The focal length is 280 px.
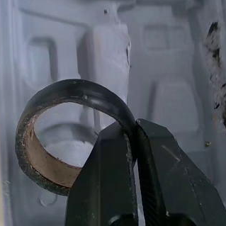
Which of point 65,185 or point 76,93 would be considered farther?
point 65,185

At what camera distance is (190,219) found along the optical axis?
5.9 centimetres

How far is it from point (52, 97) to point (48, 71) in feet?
0.152

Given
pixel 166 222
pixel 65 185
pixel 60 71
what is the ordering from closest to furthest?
1. pixel 166 222
2. pixel 65 185
3. pixel 60 71

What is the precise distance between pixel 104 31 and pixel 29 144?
0.064 metres

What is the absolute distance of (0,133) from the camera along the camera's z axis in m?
0.107

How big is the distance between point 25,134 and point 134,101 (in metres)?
0.060

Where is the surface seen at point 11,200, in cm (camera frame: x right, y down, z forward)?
(-3.9, 3.4, 10.7)

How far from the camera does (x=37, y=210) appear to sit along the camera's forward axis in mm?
112

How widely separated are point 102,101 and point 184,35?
0.082 m

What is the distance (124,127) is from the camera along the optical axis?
8.6 centimetres

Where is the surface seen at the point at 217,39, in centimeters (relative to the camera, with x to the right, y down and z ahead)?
(5.2, -3.7, 13.9)

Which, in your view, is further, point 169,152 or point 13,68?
point 13,68

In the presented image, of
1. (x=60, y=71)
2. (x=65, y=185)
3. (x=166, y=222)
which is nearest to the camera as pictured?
(x=166, y=222)

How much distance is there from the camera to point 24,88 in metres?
0.116

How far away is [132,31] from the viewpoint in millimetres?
135

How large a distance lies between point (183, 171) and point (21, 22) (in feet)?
0.306

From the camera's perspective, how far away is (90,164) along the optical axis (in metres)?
0.074

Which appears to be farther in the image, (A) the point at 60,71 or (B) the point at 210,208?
(A) the point at 60,71

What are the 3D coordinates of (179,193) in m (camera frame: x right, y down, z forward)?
(0.015, 0.018, 0.064)

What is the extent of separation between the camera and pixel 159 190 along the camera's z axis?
0.064m

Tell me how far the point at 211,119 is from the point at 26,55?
9.4 centimetres

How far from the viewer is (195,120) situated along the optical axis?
13.8cm
